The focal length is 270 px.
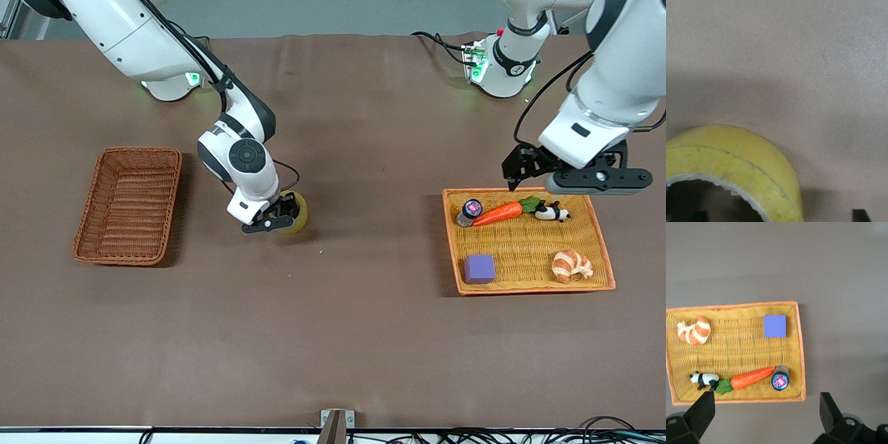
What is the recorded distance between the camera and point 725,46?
0.159m

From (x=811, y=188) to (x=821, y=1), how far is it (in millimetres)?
115

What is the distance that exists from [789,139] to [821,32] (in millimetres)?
67

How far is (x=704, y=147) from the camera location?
0.119 meters

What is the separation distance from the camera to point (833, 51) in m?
0.157

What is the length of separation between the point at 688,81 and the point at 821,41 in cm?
8.2

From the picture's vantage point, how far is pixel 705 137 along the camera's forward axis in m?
0.135

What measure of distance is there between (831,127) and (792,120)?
2.5 centimetres

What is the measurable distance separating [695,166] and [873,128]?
107mm

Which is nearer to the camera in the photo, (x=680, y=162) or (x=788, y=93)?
(x=680, y=162)

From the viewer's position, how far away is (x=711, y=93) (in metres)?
0.163

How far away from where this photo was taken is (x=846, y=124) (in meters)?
0.162

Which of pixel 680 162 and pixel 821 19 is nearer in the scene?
pixel 680 162

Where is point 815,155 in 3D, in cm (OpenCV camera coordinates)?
(2.5, 2.8, 16.5)

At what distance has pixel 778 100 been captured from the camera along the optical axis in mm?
162

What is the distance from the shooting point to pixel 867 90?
6.26 inches

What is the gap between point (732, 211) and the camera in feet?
0.555

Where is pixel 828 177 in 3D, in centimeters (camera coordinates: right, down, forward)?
(3.3, 4.2, 16.7)

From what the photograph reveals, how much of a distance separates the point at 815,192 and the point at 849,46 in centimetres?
9.4

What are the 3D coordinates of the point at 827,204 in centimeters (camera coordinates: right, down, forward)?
(3.3, 6.1, 16.9)

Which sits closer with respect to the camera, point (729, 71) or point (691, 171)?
point (691, 171)
